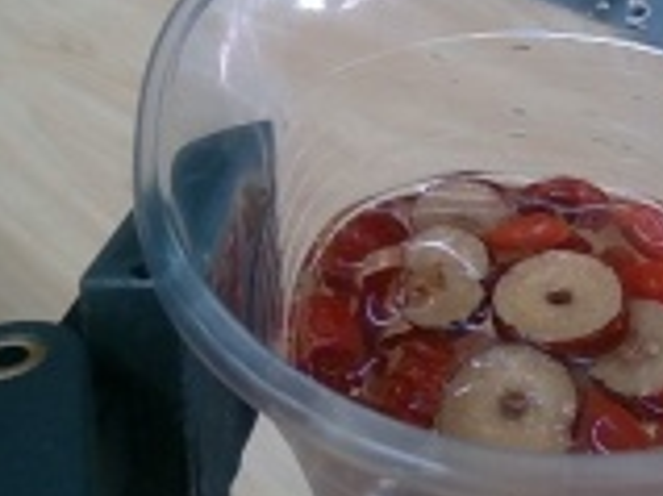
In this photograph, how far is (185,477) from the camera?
0.265 feet

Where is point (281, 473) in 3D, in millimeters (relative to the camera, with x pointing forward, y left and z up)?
(337, 17, -80)

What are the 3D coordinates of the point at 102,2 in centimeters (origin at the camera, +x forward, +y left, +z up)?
(56.8, 14.3, 15.4)

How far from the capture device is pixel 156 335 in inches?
2.94

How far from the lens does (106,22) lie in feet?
1.812

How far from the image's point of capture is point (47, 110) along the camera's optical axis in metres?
0.497

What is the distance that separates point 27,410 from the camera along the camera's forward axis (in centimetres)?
6.6

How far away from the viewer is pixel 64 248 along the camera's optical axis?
0.426m

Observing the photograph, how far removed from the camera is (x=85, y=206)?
17.43 inches

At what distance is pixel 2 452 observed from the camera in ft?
0.204

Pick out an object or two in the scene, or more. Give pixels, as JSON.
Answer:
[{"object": "clear plastic cup", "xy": [548, 260]}]
